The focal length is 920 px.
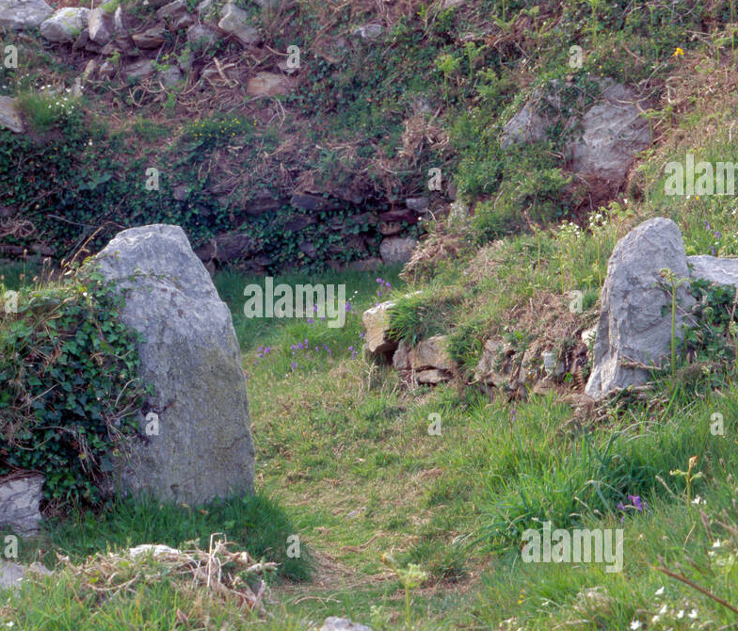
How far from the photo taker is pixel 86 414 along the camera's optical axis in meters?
5.98

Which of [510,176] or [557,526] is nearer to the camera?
[557,526]

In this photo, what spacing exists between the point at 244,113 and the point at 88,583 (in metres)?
9.22

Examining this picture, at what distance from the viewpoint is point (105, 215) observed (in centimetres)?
1136

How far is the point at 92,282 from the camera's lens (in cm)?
629

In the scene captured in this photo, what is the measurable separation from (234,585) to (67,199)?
8429mm

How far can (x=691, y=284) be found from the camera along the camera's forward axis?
6335mm

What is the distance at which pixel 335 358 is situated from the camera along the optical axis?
938 cm

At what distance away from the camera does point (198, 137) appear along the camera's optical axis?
11786 millimetres

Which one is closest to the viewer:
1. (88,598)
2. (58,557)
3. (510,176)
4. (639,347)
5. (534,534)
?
(88,598)

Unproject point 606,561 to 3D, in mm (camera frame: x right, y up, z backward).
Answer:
(1153, -1202, -4540)

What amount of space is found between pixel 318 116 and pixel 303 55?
1.00 m

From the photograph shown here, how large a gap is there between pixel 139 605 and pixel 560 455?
127 inches

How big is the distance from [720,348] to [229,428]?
330cm

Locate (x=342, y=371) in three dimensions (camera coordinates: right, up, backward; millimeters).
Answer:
(-269, -550, -8971)

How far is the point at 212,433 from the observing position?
20.8 feet

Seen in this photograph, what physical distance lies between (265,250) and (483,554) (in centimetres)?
659

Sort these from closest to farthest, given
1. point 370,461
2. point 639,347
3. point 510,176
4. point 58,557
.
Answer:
point 58,557 → point 639,347 → point 370,461 → point 510,176

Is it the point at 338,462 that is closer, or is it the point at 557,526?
the point at 557,526

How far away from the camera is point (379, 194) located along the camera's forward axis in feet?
37.6

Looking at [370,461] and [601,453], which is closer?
[601,453]

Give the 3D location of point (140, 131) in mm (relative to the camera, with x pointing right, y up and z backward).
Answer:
(-3000, 2415, -11914)

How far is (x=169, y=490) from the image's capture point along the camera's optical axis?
6096 mm
